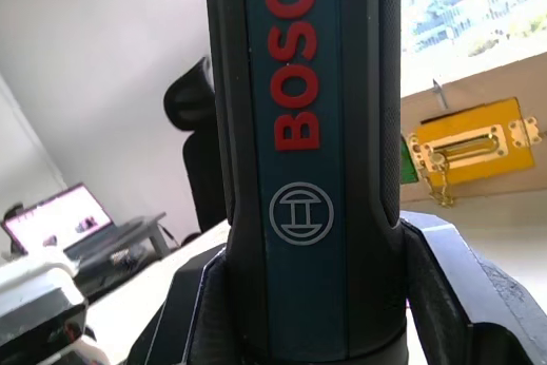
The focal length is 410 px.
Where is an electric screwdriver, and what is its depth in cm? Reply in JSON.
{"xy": [305, 43], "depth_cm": 6.5}
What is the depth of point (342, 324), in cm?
7.8
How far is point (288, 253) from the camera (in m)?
0.074
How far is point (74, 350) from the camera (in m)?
0.189
